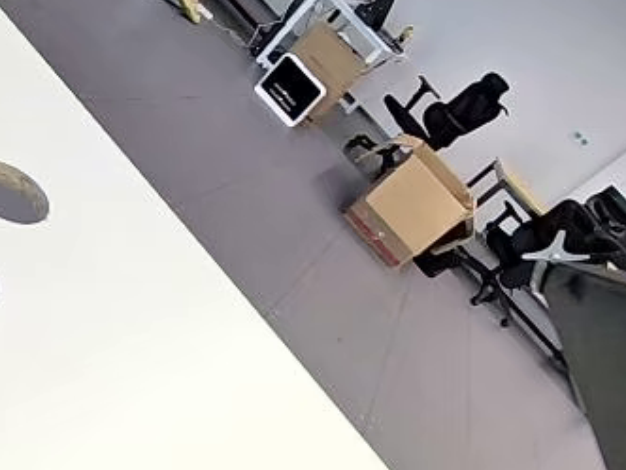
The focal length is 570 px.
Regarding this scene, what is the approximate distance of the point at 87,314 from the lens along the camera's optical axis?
0.288 meters

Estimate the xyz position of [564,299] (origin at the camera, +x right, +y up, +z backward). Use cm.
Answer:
(4.1, -1.0, -9.6)

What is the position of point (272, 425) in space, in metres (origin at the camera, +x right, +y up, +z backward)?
(-0.023, -0.108, -0.329)

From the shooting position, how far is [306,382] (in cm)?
37.4

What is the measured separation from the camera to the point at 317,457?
337 mm

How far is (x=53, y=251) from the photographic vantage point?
29.8 cm

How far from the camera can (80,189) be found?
0.343 m

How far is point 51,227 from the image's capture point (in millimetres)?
308

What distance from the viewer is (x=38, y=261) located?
28.8 centimetres

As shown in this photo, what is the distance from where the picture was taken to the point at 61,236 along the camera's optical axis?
30.8 cm

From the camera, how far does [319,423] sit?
1.172ft
